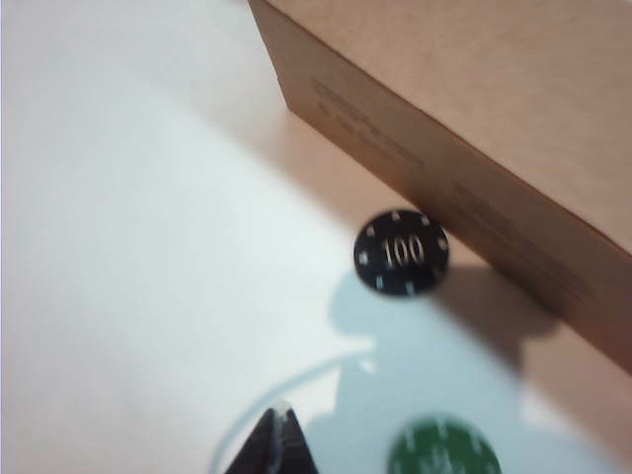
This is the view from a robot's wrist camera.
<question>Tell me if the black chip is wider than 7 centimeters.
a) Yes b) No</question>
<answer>b) No</answer>
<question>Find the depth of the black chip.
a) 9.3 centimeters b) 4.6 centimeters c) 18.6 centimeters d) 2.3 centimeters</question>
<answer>c) 18.6 centimeters</answer>
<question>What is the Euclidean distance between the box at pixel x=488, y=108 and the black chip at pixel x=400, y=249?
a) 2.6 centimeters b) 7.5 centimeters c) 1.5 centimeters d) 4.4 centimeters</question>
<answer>b) 7.5 centimeters</answer>
